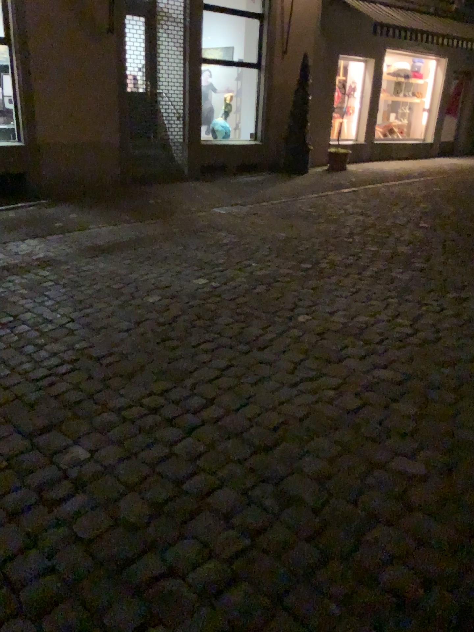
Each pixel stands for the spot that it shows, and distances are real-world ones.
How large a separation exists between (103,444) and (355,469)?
1.07m

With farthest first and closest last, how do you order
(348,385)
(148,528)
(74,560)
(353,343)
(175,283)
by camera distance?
(175,283) > (353,343) > (348,385) > (148,528) > (74,560)

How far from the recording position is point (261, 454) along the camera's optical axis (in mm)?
2166

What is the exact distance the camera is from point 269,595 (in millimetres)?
1529

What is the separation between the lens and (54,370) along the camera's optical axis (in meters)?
2.99

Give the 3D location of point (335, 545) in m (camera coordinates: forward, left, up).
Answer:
(1.69, -0.32, -0.77)

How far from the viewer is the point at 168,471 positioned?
2084 millimetres

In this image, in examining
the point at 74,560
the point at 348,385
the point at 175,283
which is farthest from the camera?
the point at 175,283

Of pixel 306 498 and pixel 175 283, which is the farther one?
pixel 175 283

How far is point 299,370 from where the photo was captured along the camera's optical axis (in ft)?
9.37

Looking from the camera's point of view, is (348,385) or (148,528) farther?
(348,385)

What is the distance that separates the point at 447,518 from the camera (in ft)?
5.87

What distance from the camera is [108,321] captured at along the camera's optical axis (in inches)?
145

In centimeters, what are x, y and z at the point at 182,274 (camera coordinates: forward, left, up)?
(471, 48, 32)

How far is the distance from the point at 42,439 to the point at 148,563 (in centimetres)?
92

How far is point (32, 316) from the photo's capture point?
3.88m

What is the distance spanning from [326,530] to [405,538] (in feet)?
0.84

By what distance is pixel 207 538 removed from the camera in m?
1.75

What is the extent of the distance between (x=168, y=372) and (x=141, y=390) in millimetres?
222

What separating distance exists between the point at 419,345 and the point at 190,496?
1779mm

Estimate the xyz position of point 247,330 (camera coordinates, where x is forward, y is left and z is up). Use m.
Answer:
(3.41, -0.07, -0.14)

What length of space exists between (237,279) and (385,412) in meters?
2.32
